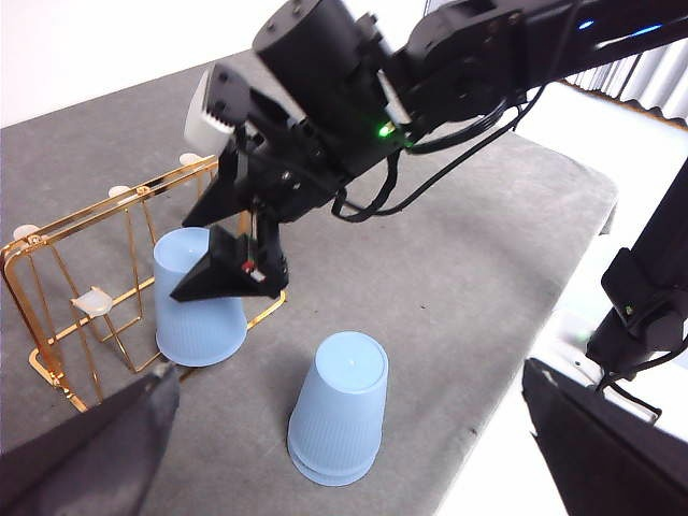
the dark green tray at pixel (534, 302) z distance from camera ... No dark green tray in this image
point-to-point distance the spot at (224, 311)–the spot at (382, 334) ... 0.201 metres
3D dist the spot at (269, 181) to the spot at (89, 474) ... 0.267 metres
